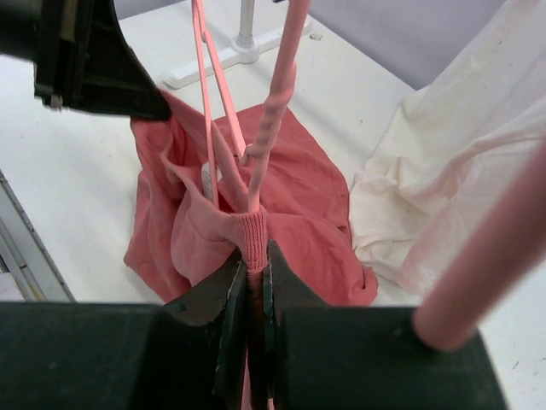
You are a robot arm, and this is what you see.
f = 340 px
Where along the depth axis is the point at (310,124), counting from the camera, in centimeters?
59.6 cm

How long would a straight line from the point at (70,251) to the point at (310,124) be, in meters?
0.422 m

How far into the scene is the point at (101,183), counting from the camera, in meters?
0.485 m

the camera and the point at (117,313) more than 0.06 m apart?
no

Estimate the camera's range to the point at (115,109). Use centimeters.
26.3 cm

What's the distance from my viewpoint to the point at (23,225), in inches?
17.6 in

